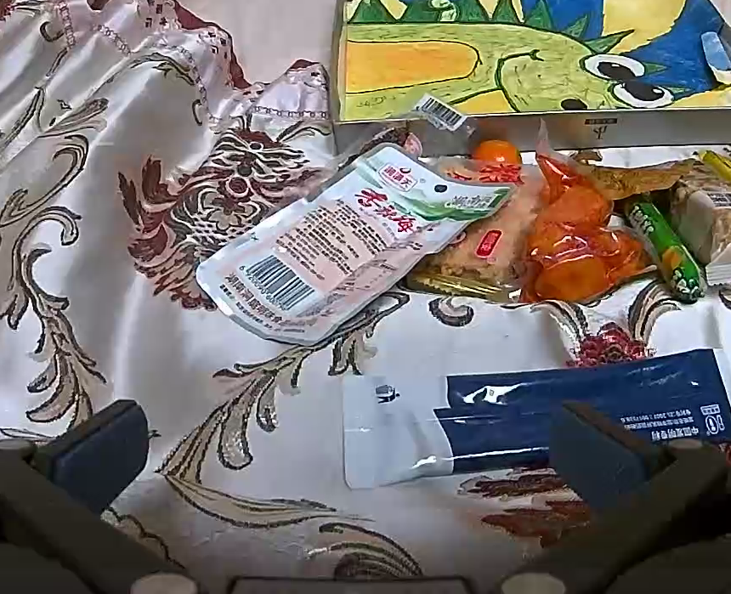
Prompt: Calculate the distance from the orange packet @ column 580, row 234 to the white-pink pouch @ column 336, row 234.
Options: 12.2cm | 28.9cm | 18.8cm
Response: 12.2cm

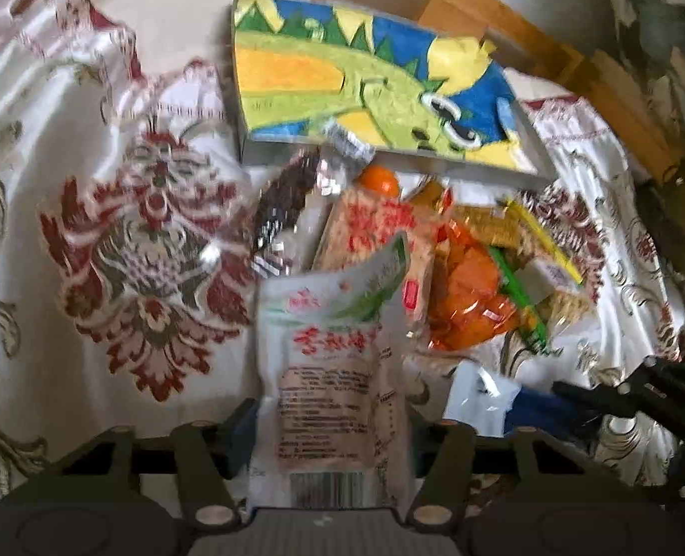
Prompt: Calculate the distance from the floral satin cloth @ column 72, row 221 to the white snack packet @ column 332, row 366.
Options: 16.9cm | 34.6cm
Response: 16.9cm

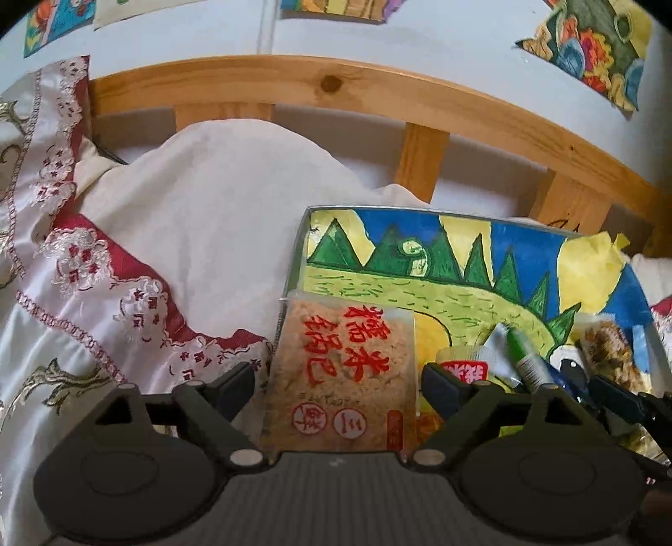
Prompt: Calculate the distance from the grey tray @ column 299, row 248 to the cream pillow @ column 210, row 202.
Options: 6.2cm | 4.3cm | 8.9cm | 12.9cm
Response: 8.9cm

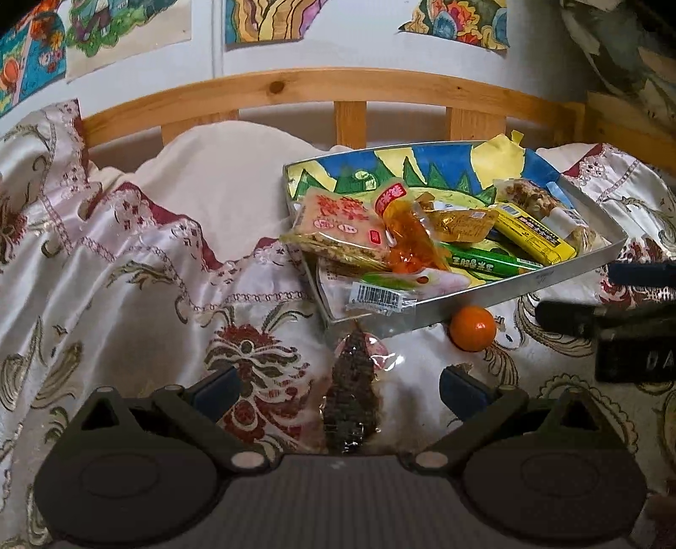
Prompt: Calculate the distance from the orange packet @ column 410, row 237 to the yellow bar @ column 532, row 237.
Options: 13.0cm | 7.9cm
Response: 13.0cm

